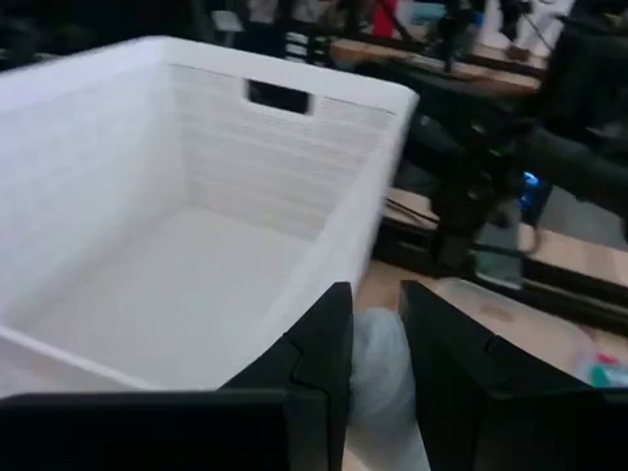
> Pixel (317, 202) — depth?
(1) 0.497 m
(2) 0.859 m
(1)
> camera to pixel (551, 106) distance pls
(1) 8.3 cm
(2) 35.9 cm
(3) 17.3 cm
(2)
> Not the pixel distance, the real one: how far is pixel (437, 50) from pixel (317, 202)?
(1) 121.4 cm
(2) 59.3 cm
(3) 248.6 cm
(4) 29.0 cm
(1)
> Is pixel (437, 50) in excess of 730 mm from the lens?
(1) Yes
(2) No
(1)
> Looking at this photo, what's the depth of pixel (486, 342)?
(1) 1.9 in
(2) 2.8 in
(2)
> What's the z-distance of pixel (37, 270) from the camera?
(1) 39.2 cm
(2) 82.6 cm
(1)
